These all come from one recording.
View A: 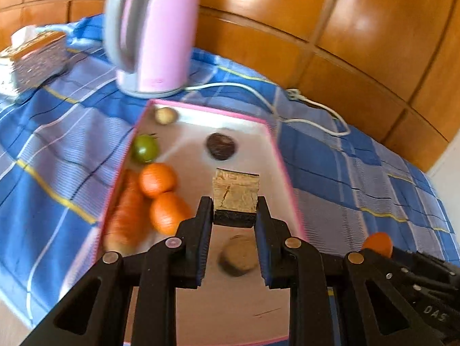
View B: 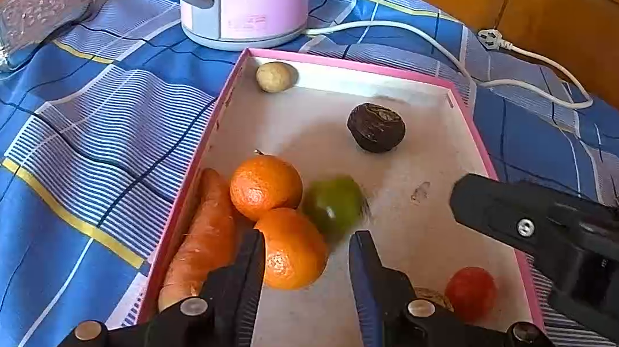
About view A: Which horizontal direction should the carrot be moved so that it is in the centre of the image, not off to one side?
right
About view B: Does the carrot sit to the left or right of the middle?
left
